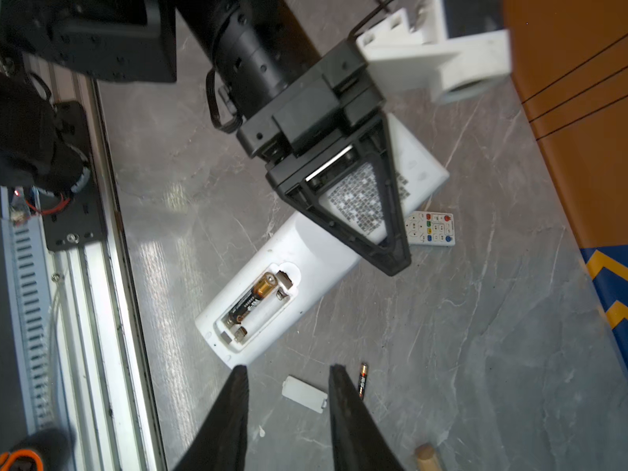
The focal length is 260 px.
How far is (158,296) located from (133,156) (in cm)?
19.5

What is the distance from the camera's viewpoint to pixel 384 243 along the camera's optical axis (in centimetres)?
15.7

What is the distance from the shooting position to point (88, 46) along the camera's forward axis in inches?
4.63

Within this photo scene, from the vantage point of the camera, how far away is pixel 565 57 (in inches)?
18.46

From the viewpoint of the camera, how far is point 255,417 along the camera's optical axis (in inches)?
13.94

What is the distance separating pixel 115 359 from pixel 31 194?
9.22 inches

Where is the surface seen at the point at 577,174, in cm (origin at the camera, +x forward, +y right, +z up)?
(49.7, 45.8, 10.2)

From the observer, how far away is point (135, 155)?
0.37 m

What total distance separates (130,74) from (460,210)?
0.48m

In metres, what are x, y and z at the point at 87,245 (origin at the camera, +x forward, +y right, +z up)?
(0.336, -0.309, -0.012)

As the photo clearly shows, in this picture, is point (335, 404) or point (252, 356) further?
point (252, 356)

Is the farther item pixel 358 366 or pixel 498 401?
pixel 498 401

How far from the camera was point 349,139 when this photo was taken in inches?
5.20

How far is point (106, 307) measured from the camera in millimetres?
335

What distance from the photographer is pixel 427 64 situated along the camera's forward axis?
142mm

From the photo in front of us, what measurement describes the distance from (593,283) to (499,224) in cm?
21.0

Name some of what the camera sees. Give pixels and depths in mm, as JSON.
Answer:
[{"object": "bay cover", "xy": [305, 393], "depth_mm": 367}, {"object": "white remote control", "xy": [305, 252], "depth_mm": 162}]

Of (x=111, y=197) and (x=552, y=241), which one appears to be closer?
(x=111, y=197)
